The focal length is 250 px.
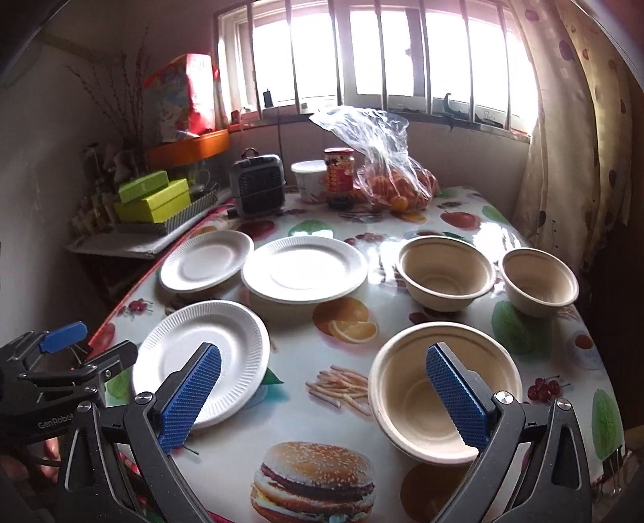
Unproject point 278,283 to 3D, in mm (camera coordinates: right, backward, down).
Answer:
(-58, -334, 13)

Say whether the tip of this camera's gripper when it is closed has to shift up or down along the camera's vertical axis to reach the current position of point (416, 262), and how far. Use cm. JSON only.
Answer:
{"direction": "up", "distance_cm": 5.1}

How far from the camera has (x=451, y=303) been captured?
0.234m

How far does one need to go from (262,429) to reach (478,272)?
0.304 metres

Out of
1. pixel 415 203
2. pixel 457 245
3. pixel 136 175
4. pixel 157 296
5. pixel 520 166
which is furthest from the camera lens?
pixel 136 175

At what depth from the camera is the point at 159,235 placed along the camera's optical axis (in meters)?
0.552

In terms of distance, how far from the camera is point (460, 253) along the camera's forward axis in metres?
0.302

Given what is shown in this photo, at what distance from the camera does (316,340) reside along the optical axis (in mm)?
262

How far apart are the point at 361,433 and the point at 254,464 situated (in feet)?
0.308

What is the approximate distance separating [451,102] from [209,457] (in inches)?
38.80

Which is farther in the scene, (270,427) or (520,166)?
(520,166)

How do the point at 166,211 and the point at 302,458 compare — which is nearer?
the point at 302,458

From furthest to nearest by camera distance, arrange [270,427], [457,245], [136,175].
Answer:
[136,175] → [457,245] → [270,427]

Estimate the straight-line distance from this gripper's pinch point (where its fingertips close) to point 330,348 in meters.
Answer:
0.130

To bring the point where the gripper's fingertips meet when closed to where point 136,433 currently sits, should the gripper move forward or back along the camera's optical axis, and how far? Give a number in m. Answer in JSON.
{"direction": "back", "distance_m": 0.084}

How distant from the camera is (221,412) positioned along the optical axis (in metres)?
0.184

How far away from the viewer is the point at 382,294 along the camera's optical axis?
0.311 meters

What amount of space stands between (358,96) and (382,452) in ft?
2.953

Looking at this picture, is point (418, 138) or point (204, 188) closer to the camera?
point (418, 138)

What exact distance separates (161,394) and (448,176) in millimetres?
830

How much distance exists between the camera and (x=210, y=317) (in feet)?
0.962

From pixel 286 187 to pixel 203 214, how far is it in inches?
10.43

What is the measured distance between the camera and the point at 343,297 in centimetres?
31.3

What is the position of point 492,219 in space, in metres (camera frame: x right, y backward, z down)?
(0.383, -0.452, -0.123)

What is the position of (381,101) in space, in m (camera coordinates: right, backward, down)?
(0.197, -0.654, -0.563)

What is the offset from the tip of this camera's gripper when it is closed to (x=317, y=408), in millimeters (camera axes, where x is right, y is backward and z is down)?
(-4, -70, 83)

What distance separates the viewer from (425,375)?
205 millimetres
